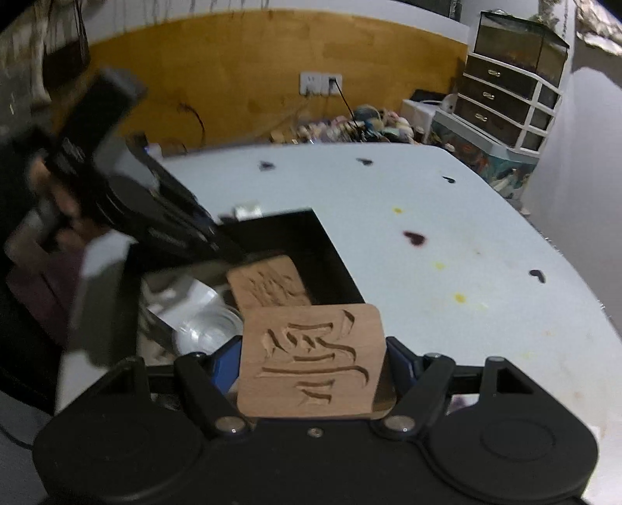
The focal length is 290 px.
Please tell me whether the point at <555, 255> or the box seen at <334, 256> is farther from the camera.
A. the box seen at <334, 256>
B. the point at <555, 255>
B.
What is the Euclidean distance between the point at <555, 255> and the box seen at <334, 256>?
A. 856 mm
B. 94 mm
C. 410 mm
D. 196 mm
C.
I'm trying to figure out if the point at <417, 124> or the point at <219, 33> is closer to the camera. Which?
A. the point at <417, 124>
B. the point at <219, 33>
B.
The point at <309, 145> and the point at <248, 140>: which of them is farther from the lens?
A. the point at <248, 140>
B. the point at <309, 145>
A.
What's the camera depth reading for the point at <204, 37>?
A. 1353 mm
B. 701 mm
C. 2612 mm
B.
